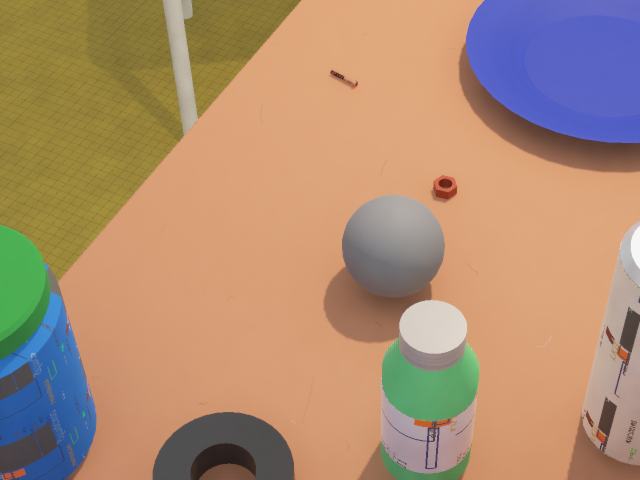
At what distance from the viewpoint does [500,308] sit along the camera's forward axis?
0.667 metres

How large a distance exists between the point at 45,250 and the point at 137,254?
130.4 cm

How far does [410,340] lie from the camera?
0.527m

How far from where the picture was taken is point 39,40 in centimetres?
232.9

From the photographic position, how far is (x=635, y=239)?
0.520 meters

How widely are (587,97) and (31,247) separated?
39.4cm

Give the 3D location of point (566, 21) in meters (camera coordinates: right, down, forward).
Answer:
(0.170, -0.151, 0.829)

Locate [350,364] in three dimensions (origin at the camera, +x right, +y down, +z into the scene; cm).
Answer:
(1.6, 6.7, 64.5)

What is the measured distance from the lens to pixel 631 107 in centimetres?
76.8

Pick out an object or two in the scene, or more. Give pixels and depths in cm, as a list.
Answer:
- nut [445,183]: 73.0 cm

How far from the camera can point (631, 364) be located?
541 millimetres

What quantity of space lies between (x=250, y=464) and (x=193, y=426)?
0.034 m

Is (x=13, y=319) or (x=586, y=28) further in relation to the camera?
(x=586, y=28)

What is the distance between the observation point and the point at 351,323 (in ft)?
2.177

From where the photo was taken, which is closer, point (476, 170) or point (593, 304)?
point (593, 304)

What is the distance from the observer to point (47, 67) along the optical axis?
227.3 cm

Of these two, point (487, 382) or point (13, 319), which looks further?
point (487, 382)

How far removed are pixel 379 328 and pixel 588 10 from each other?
1.022 feet
